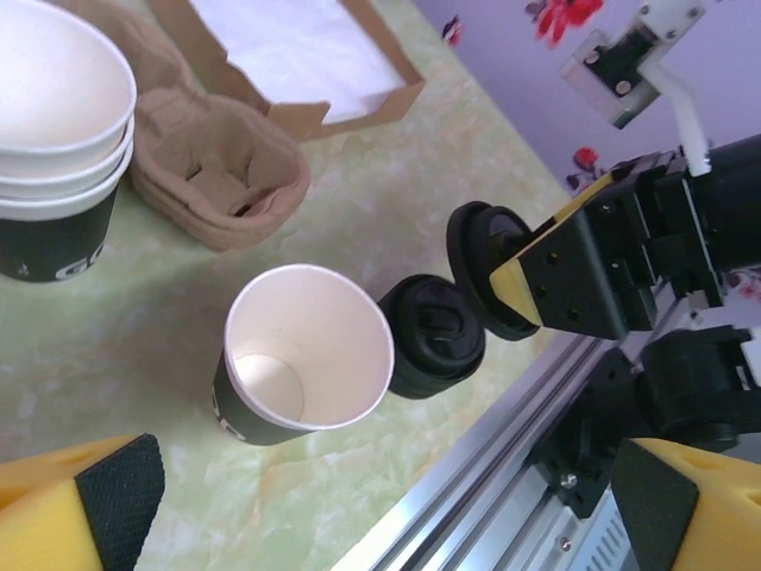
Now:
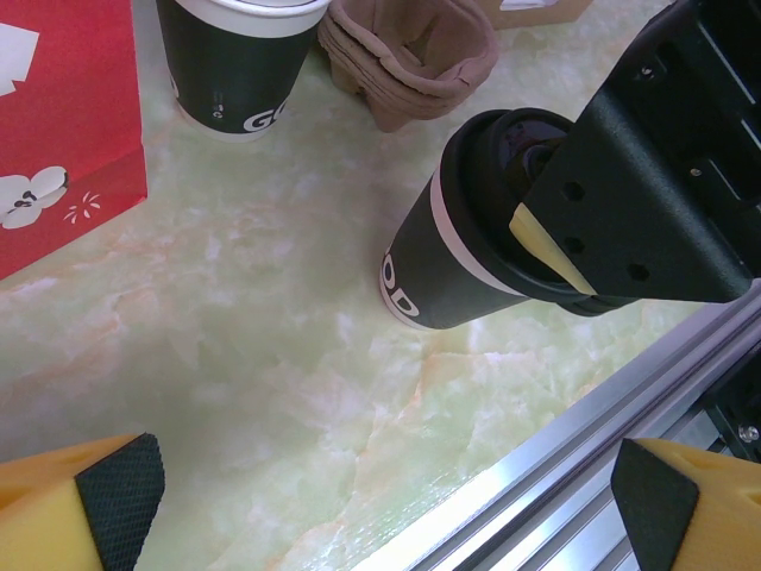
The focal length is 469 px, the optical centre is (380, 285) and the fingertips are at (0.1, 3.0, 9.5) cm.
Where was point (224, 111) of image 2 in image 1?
[29, 269]
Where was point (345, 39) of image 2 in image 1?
[154, 187]
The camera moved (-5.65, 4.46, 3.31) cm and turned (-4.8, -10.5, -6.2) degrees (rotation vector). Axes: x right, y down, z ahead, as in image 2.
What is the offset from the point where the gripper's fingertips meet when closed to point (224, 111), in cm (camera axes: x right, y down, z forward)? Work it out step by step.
Same point in image 1: (29, 269)
Lens distortion: small
Without the rotation = (29, 269) rotated by (4.8, 10.5, 6.2) degrees = (151, 203)
Disparity in y = 203 - 111 = 92 px
Pixels from centre = 203 - 285 = -82 px
Depth = (focal length * move down - pixels from centre * move ahead) / disparity = (469 * 4.46 - (-82) * 3.31) / 92 = (2091.74 - (-271.42)) / 92 = 2363.16 / 92 = 25.7 cm
Right of the camera ~ -8.7 cm
Down from the camera ~ -9.6 cm
From the fingertips = (right, down, depth) - fingertips = (-8.7, -9.6, 25.7) - (0.1, 3.0, 9.5) = (-8.8, -12.6, 16.2) cm
Would closing now pinch that exact spot? no
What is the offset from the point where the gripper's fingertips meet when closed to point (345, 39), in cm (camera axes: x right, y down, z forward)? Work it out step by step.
Same point in image 1: (154, 187)
Lens distortion: small
Without the rotation = (154, 187) rotated by (4.8, 10.5, 6.2) degrees = (262, 135)
Disparity in y = 135 - 39 = 96 px
Pixels from centre = 135 - 285 = -150 px
Depth = (focal length * move down - pixels from centre * move ahead) / disparity = (469 * 4.46 - (-150) * 3.31) / 96 = (2091.74 - (-496.5)) / 96 = 2588.24 / 96 = 27.0 cm
Right of the camera = (x - centre x) * depth / focal length = (345 - 380) * 27.0 / 469 = -2.0 cm
Down from the camera = (y - centre y) * depth / focal length = (39 - 285) * 27.0 / 469 = -14.2 cm
From the fingertips = (right, down, depth) - fingertips = (-2.0, -14.2, 27.0) - (0.1, 3.0, 9.5) = (-2.1, -17.2, 17.5) cm
Would closing now pinch that exact spot? no
